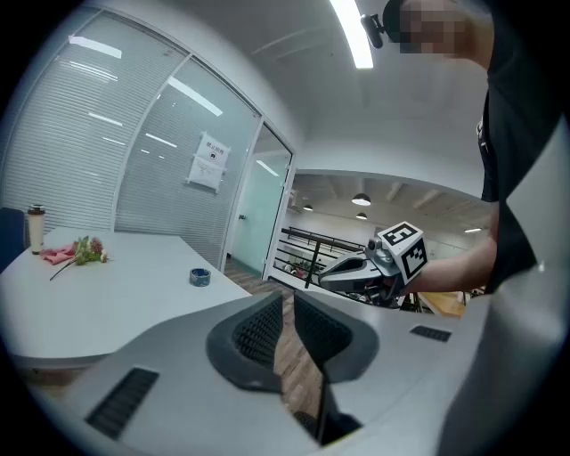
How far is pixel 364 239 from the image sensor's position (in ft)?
16.698

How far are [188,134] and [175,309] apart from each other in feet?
4.172

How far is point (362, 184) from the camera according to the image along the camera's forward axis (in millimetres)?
4607

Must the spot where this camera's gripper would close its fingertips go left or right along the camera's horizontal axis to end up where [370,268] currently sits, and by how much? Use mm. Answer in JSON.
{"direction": "right", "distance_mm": 138}

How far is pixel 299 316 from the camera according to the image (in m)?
0.092

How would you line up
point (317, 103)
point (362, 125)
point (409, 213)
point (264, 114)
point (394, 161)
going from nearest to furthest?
point (264, 114)
point (394, 161)
point (362, 125)
point (317, 103)
point (409, 213)

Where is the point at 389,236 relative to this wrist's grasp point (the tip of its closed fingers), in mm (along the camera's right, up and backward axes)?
(187, 34, -107)

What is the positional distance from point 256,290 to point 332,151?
102.31 inches

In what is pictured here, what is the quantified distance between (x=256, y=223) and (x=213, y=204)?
1.227 meters

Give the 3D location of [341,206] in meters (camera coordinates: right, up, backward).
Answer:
(2.347, 0.847, -5.454)

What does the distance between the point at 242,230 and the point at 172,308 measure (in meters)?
2.350

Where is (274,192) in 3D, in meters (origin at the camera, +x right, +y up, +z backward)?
(-0.206, 0.590, -2.338)

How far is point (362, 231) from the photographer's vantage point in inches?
202.90

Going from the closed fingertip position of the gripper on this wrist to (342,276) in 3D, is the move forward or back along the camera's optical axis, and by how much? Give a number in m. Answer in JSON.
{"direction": "forward", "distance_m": 0.097}

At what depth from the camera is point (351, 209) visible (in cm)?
526.4

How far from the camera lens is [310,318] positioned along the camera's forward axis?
79mm

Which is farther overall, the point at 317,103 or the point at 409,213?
the point at 409,213

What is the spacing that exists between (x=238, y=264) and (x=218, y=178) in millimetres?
1887

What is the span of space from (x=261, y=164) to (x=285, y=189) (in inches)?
31.34

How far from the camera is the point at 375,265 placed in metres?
0.210

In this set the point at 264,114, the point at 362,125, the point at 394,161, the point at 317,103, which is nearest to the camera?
the point at 264,114

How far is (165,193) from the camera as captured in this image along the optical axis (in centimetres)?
84.6

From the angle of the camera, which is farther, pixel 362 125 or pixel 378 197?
pixel 378 197

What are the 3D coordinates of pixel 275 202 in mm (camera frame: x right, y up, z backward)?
(-188, 410, -2321)

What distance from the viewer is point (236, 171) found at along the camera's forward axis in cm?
138.7

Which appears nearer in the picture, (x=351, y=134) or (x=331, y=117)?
(x=351, y=134)

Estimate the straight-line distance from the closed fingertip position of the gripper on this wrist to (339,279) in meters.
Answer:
0.127
